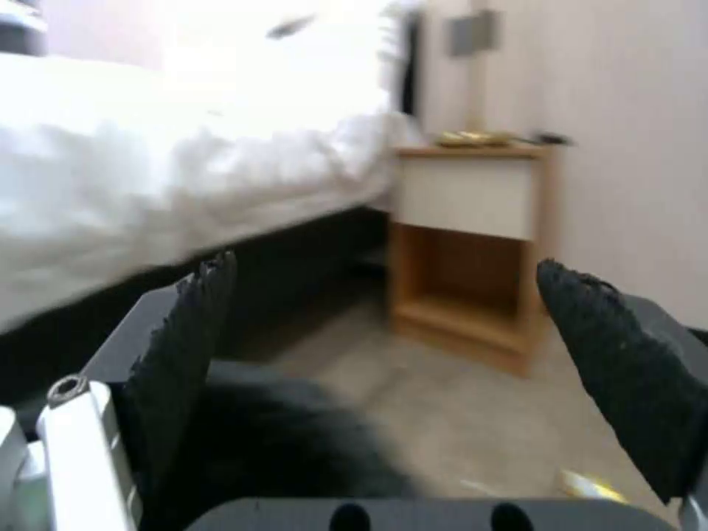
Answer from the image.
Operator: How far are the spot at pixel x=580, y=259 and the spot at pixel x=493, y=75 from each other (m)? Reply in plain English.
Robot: Straight-line distance, the spot at pixel x=580, y=259 to the spot at pixel x=493, y=75: 0.537 metres.
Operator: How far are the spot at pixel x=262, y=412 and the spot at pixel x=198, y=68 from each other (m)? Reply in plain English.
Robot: Straight-line distance, the spot at pixel x=262, y=412 to the spot at pixel x=198, y=68: 1.808 metres.
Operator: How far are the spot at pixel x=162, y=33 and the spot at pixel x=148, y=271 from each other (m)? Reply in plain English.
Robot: Straight-line distance, the spot at pixel x=162, y=33 to the spot at pixel x=148, y=271: 1.490 metres.
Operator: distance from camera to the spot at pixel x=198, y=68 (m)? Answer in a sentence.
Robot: Looking through the camera, the spot at pixel x=198, y=68 is about 1.682 metres away.
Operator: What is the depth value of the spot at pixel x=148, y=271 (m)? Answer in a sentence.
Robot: Measured from the camera, the spot at pixel x=148, y=271 is 0.568 metres away.
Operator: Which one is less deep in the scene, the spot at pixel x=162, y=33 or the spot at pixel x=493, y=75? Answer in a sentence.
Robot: Depth-wise, of the spot at pixel x=162, y=33 and the spot at pixel x=493, y=75, the nearer is the spot at pixel x=493, y=75.
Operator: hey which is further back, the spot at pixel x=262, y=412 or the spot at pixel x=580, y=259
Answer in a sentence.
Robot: Of the spot at pixel x=262, y=412 and the spot at pixel x=580, y=259, the one sitting further away is the spot at pixel x=580, y=259.
